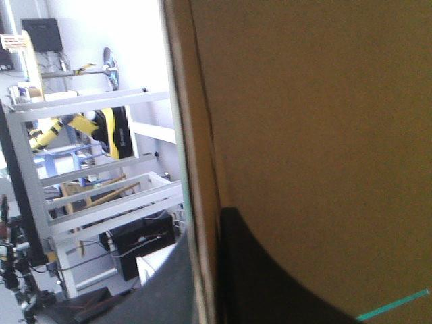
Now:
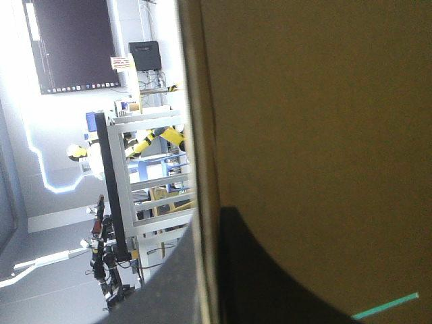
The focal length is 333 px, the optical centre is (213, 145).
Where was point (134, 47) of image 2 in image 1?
[28, 24]
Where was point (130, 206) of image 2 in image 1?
[42, 204]
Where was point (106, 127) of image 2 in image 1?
[5, 115]
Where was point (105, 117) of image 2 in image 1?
[2, 104]
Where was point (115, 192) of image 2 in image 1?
[23, 190]
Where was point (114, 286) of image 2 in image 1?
[30, 294]
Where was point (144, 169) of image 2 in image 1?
[51, 163]
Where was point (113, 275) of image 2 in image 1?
[28, 282]
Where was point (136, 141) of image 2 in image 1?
[40, 131]
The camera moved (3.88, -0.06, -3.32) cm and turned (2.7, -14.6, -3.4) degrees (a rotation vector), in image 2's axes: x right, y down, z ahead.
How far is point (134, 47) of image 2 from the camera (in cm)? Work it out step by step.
Same point in image 1: (28, 24)
Lens distortion: small
Without the rotation = (28, 24) rotated by (-2.7, 14.6, 3.4) degrees = (135, 45)
Parallax in y = 45 − 47 = -2 px, too small to triangulate
Depth by eye ≈ 487.6 cm
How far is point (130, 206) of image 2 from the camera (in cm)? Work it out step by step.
Same point in image 1: (42, 204)
Lens distortion: small
Without the rotation = (42, 204) rotated by (-2.7, 14.6, 3.4) degrees = (134, 207)
Parallax in x = 134 − 130 = 4 px, too small to triangulate
Depth by eye ≈ 176.0 cm
